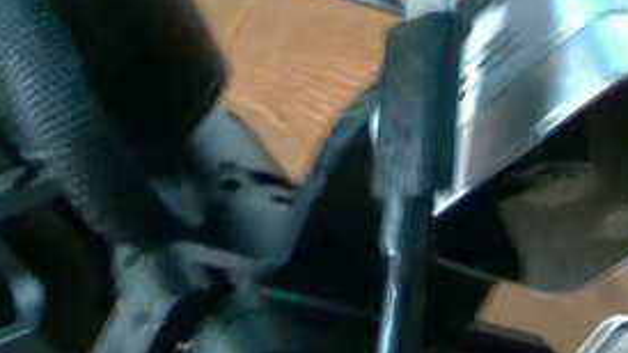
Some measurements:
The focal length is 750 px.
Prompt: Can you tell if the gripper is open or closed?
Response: No, the view is too blurry and cluttered to tell whether the gripper is open or closed.

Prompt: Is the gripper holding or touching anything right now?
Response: It's too blurry and cluttered to tell for sure whether the gripper is holding or touching anything.

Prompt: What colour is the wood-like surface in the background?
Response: Light orange-brown

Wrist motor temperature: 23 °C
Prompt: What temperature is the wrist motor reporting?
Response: 23 °C

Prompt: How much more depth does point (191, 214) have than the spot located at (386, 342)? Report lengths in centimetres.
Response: About 7.3cm.

